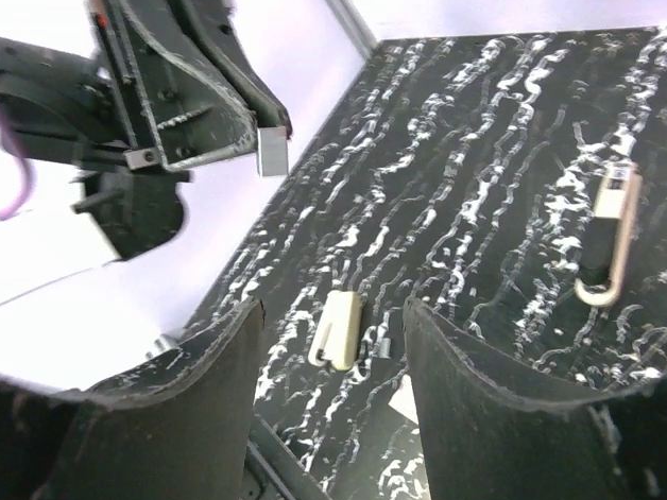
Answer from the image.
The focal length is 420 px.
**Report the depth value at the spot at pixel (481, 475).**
~6.9 centimetres.

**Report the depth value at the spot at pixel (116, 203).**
~30.7 centimetres.

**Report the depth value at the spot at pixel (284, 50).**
~78.4 centimetres.

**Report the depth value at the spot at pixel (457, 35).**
~73.3 centimetres.

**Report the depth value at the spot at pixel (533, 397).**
~6.1 centimetres.

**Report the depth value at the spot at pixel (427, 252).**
~55.3 centimetres.

